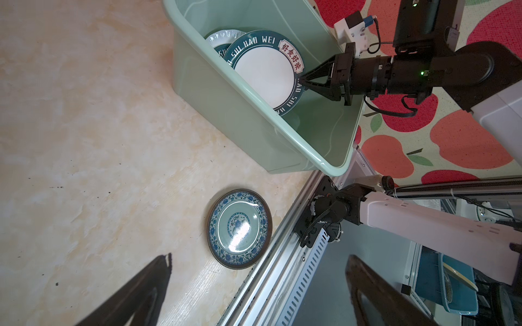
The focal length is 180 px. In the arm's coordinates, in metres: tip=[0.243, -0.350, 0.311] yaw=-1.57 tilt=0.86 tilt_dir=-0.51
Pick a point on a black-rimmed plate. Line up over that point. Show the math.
Black-rimmed plate: at (240, 219)
Where the gripper would land: (180, 225)
Offset right in the picture ≈ 0.121 m
Offset up in the picture ≈ 0.007 m
Picture right, in the arm's axes = (cos(yaw), sin(yaw)) = (cos(-1.57), sin(-1.57)) = (0.001, -1.000)
Picture up, in the arm's axes = (-sin(yaw), cos(yaw)) = (1.000, 0.001)
Move = offset right × picture right + offset up × picture up = 0.121 × (0.001, -1.000) + 0.007 × (1.000, 0.001) = (0.007, -0.121) m
Goal = tip + move = (0.243, -0.350) + (0.007, -0.121) = (0.250, -0.471) m
Distance to move = √(0.007² + (-0.121)²) = 0.121 m
Lined up already (within 0.02 m)? 0.121 ≥ 0.02, so no
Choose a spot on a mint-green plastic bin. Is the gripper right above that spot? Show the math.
Mint-green plastic bin: at (283, 18)
Where the gripper would land: (180, 225)
Offset right in the picture ≈ 0.149 m
Offset up in the picture ≈ 0.394 m
Picture right, in the arm's axes = (cos(yaw), sin(yaw)) = (cos(-1.57), sin(-1.57)) = (0.001, -1.000)
Picture up, in the arm's axes = (-sin(yaw), cos(yaw)) = (1.000, 0.001)
Move = offset right × picture right + offset up × picture up = 0.149 × (0.001, -1.000) + 0.394 × (1.000, 0.001) = (0.394, -0.149) m
Goal = tip + move = (0.243, -0.350) + (0.394, -0.149) = (0.637, -0.499) m
Distance to move = √(0.394² + (-0.149)²) = 0.421 m
Lined up (within 0.02 m)? 0.421 ≥ 0.02, so no
